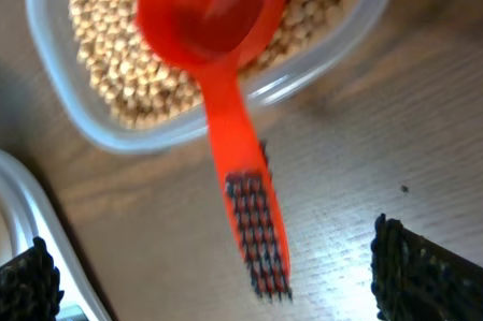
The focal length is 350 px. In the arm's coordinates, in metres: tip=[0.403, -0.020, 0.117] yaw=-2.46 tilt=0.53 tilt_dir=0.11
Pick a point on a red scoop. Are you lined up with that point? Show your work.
Red scoop: at (216, 13)
Where the gripper would land: (252, 216)
Offset right in the image ≈ -0.029 m
Offset up in the image ≈ 0.083 m
Image right, in the arm's axes = (cos(yaw), sin(yaw)) = (cos(-2.46), sin(-2.46)) = (-0.777, -0.630)
Image up, in the arm's axes = (-sin(yaw), cos(yaw)) = (0.630, -0.777)
Move = offset right · image right + offset up · image up = -0.029 · (-0.777, -0.630) + 0.083 · (0.630, -0.777) = (0.075, -0.046) m
Goal = tip + move = (0.403, -0.020) + (0.075, -0.046) = (0.478, -0.066) m
Length of the move = √(0.075² + (-0.046)²) = 0.088 m
Lined up (within 0.02 m)? 0.088 ≥ 0.02, so no
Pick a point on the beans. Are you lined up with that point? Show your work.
Beans: at (114, 34)
Where the gripper would land: (252, 216)
Offset right in the image ≈ -0.085 m
Offset up in the image ≈ 0.075 m
Image right, in the arm's axes = (cos(yaw), sin(yaw)) = (cos(-2.46), sin(-2.46)) = (-0.777, -0.630)
Image up, in the arm's axes = (-sin(yaw), cos(yaw)) = (0.630, -0.777)
Move = offset right · image right + offset up · image up = -0.085 · (-0.777, -0.630) + 0.075 · (0.630, -0.777) = (0.113, -0.005) m
Goal = tip + move = (0.403, -0.020) + (0.113, -0.005) = (0.516, -0.025) m
Length of the move = √(0.113² + (-0.005)²) = 0.113 m
Lined up (within 0.02 m)? 0.113 ≥ 0.02, so no
